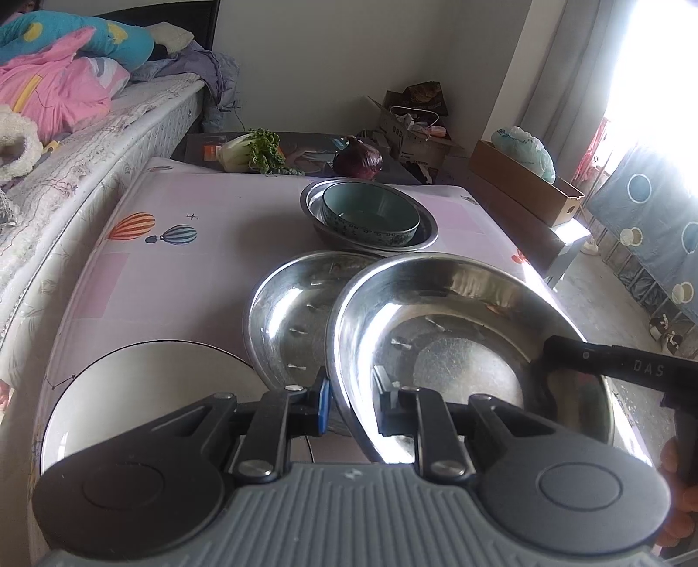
With the white plate at 144,384 as zero, what's the depth of the leafy vegetable at 253,153 (meters)? Reply in plain English.
Roughly 0.324 metres farther from the camera.

Assess if the red cabbage at 358,159 is at a larger distance from the camera than the teal bowl at 371,214. Yes or no?
yes

please estimate depth for the large steel basin at 471,336
I need it in meters. Reply in plain English.
Its depth is about 0.206 metres.

distance camera point 141,132
I need it in meters. Reply in plain English.
0.539 metres or so.

How far off is the smaller steel basin at 430,231 from whoever took this picture (meters)? Reply in plain English.
It's 0.373 metres away.

What is the depth value of point 556,118 (meters)? Reply in plain English.
1.115 metres from the camera.

